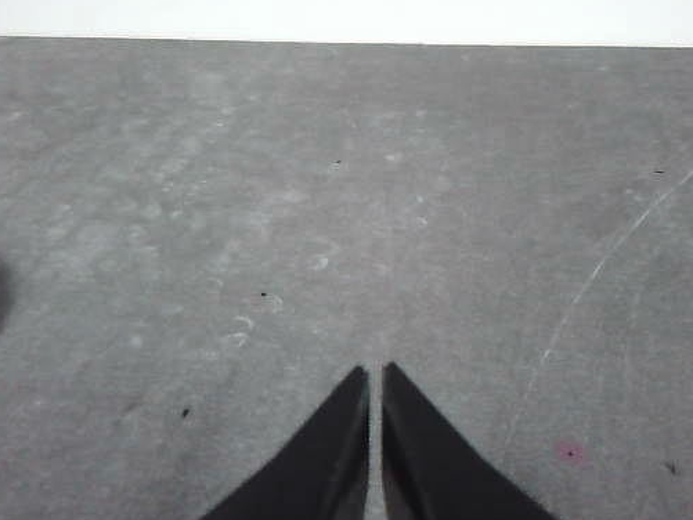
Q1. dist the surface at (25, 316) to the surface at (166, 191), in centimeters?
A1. 13.4

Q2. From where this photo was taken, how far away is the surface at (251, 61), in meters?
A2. 0.652

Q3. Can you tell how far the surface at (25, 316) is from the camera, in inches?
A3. 12.8

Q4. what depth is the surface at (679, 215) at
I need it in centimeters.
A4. 38.2

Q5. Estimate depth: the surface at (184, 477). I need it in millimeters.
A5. 244

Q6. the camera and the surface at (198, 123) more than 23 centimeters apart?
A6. Yes.

